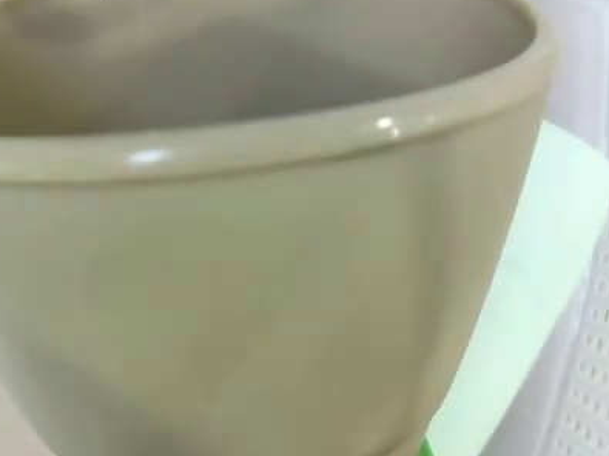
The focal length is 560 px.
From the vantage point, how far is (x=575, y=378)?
23.0cm

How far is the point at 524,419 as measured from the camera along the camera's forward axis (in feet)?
0.781

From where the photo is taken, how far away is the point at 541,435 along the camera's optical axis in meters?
0.235

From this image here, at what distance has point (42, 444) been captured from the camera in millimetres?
264

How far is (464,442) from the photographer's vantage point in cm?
18.2

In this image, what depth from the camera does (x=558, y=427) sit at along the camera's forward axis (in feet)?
0.757

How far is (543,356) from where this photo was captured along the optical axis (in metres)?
0.240

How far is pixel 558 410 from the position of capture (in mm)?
235

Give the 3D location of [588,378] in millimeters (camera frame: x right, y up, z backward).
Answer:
(126, -63, -217)

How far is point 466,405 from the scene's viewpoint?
0.182m
